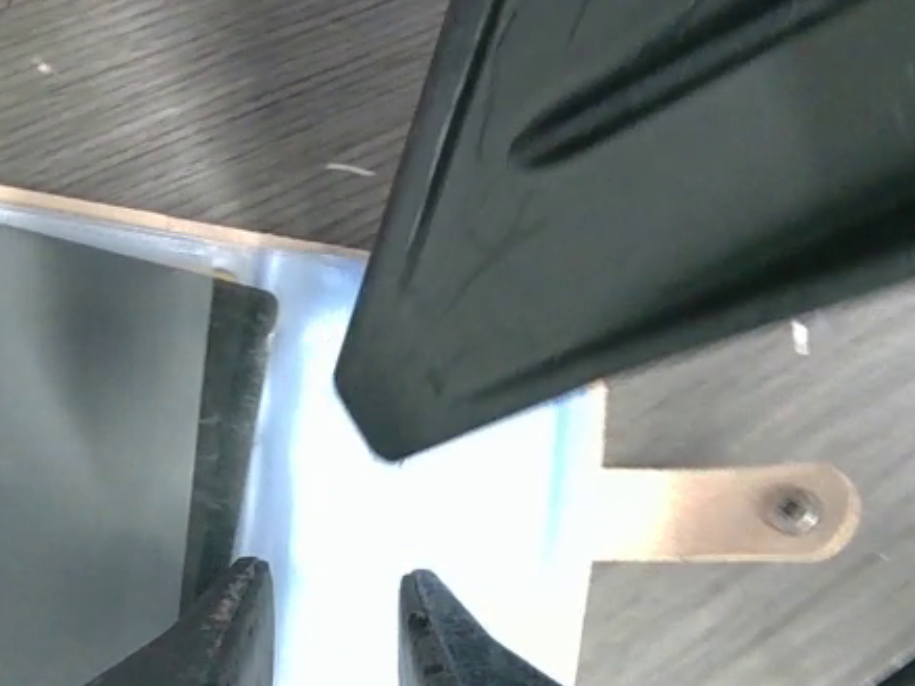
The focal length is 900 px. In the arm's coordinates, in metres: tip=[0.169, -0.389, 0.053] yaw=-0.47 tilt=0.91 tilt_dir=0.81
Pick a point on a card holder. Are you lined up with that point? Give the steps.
Card holder: at (317, 455)
Going straight down, the gripper lands at: (269, 565)
Offset right in the image ≈ 0.008 m
Offset up in the image ≈ 0.023 m
Image right, in the arm's axes = (cos(yaw), sin(yaw)) = (cos(-0.47), sin(-0.47)) = (0.892, -0.453)
Image up, in the arm's axes = (-sin(yaw), cos(yaw)) = (0.453, 0.892)
Move = offset right × image right + offset up × image up = 0.008 × (0.892, -0.453) + 0.023 × (0.453, 0.892) = (0.018, 0.017) m
Goal = tip + move = (0.169, -0.389) + (0.018, 0.017) = (0.187, -0.372) m
Length of the move = √(0.018² + 0.017²) = 0.025 m
Lined up (within 0.02 m)? 0.025 ≥ 0.02, so no
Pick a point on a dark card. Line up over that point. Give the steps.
Dark card: at (57, 476)
Going straight down, the gripper lands at: (269, 565)
Offset right in the image ≈ -0.041 m
Offset up in the image ≈ 0.019 m
Image right, in the arm's axes = (cos(yaw), sin(yaw)) = (cos(-0.47), sin(-0.47)) = (0.892, -0.453)
Image up, in the arm's axes = (-sin(yaw), cos(yaw)) = (0.453, 0.892)
Move = offset right × image right + offset up × image up = -0.041 × (0.892, -0.453) + 0.019 × (0.453, 0.892) = (-0.028, 0.036) m
Goal = tip + move = (0.169, -0.389) + (-0.028, 0.036) = (0.141, -0.353) m
Length of the move = √((-0.028)² + 0.036²) = 0.046 m
Lined up to begin with (within 0.02 m)? 0.046 ≥ 0.02, so no
